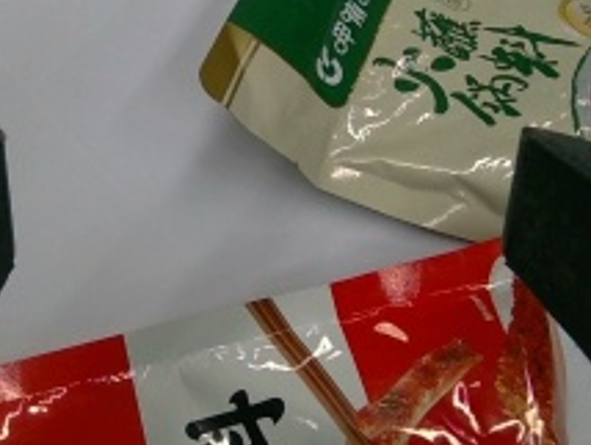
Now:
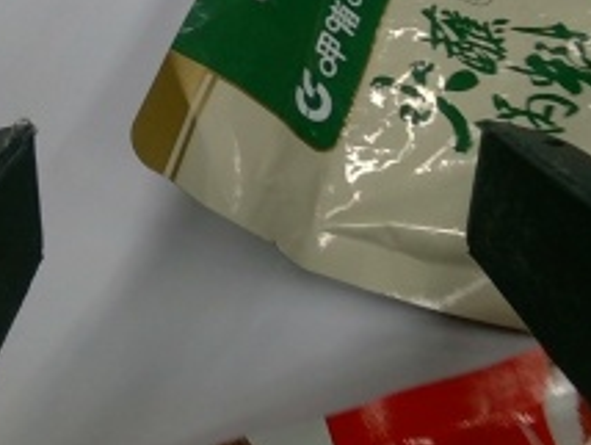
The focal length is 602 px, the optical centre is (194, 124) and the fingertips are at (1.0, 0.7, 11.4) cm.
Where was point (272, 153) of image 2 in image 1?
[298, 102]
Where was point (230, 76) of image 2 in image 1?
[270, 43]
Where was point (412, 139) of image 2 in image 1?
[402, 103]
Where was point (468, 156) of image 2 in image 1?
[445, 116]
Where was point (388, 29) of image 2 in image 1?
[388, 23]
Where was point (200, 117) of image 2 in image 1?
[247, 69]
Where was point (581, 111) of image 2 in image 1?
[530, 87]
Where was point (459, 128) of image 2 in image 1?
[438, 96]
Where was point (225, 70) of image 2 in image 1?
[266, 39]
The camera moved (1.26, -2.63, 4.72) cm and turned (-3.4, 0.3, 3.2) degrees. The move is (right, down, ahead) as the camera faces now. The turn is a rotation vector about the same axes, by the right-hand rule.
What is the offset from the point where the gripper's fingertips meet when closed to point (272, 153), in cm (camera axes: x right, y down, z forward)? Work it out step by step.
In image 1: (298, 102)
Lens distortion: small
Without the rotation = (298, 102) rotated by (3.4, -0.3, -3.2) degrees = (293, 60)
Disparity in y = 60 - 153 = -93 px
Pixels from centre = 60 - 124 = -64 px
Depth = (focal length · move down - pixels from centre · move ahead) / disparity = (602 · (-2.63) - (-64) · 4.72) / (-93) = (-1583.26 - (-302.08)) / (-93) = -1281.18 / (-93) = 13.8 cm
Right of the camera = (x - centre x) · depth / focal length = (272 - 194) · 13.8 / 602 = 1.8 cm
Down from the camera = (y - centre y) · depth / focal length = (153 - 124) · 13.8 / 602 = 0.7 cm
From the fingertips = (right, down, depth) - fingertips = (1.8, 0.7, 13.8) - (1.0, 0.7, 11.4) = (0.8, 0.0, 2.4) cm
Between the fingers? no
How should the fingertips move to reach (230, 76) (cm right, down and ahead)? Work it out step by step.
In image 1: (270, 43)
Lens distortion: small
Without the rotation = (270, 43) rotated by (3.4, -0.3, -3.2) degrees = (262, 2)
Disparity in y = 2 - 76 = -74 px
Pixels from centre = 2 - 124 = -122 px
Depth = (focal length · move down - pixels from centre · move ahead) / disparity = (602 · (-2.63) - (-122) · 4.72) / (-74) = (-1583.26 - (-575.84)) / (-74) = -1007.42 / (-74) = 13.6 cm
Right of the camera = (x - centre x) · depth / focal length = (230 - 194) · 13.6 / 602 = 0.8 cm
Down from the camera = (y - centre y) · depth / focal length = (76 - 124) · 13.6 / 602 = -1.1 cm
From the fingertips = (right, down, depth) - fingertips = (0.8, -1.1, 13.6) - (1.0, 0.7, 11.4) = (-0.2, -1.8, 2.2) cm
Between the fingers? no
